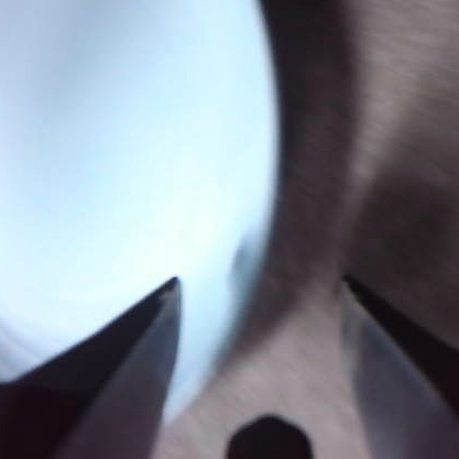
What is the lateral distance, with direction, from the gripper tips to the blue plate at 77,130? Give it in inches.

Probably 2.5 in to the left.

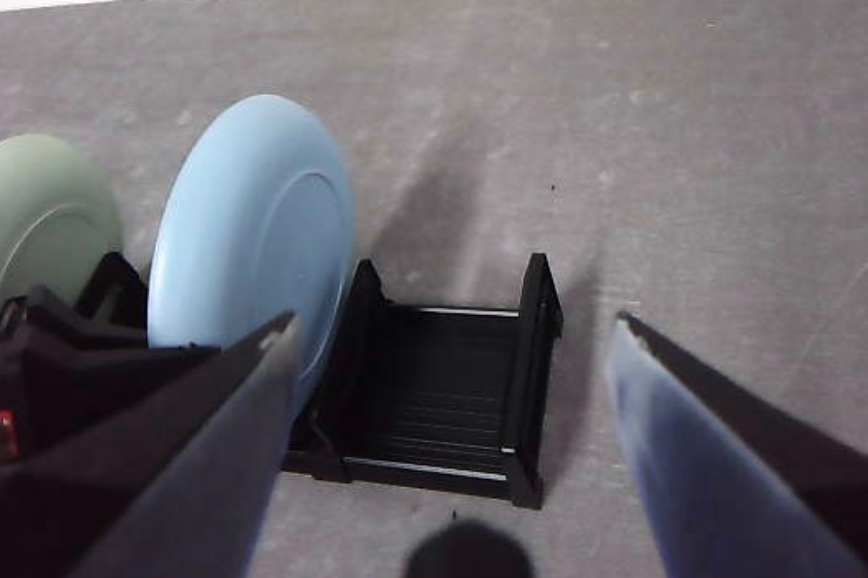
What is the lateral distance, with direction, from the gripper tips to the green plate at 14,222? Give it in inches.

Probably 9.6 in to the left.

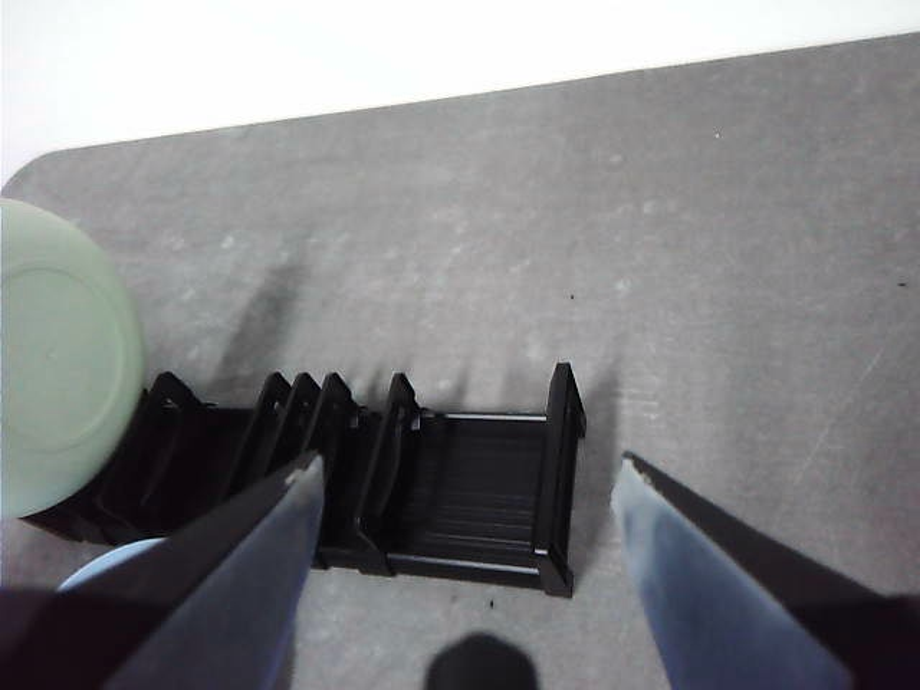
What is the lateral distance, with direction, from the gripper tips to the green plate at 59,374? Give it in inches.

Probably 9.4 in to the left.

